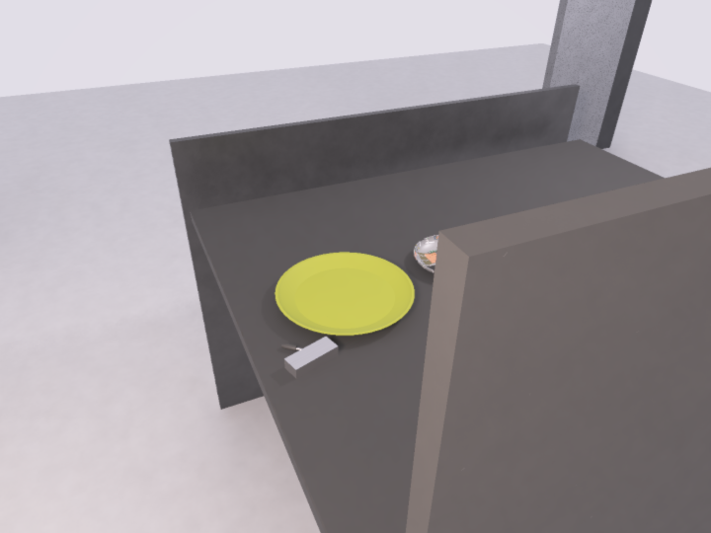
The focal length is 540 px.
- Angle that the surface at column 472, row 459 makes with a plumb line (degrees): 0
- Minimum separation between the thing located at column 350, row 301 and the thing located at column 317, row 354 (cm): 0.5
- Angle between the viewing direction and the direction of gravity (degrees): 56
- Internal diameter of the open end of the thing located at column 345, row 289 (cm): 23.8
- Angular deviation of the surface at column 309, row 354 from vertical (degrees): 89
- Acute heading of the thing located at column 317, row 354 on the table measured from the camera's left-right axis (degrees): 41
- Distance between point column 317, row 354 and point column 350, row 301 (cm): 16.0
